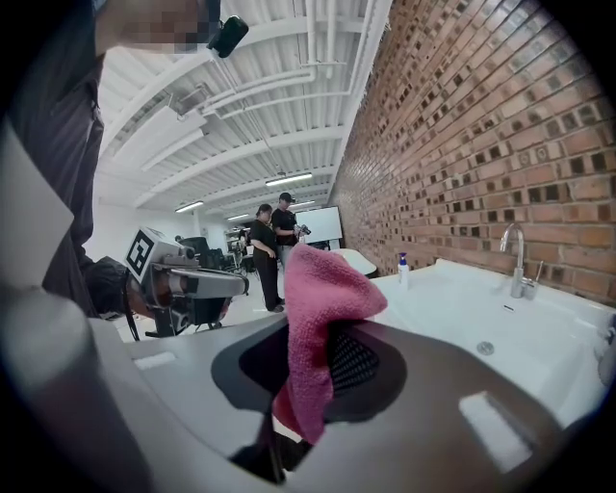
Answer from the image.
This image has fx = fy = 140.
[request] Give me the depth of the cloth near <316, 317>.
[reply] Somewhere near 7.4 cm.
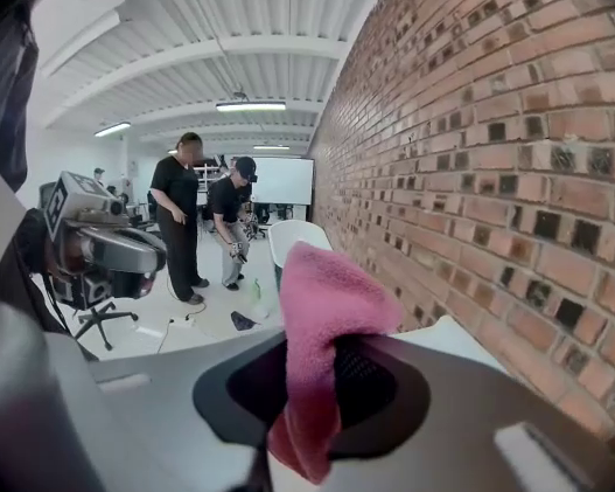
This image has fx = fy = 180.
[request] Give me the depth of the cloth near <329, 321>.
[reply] Somewhere near 7.7 cm.
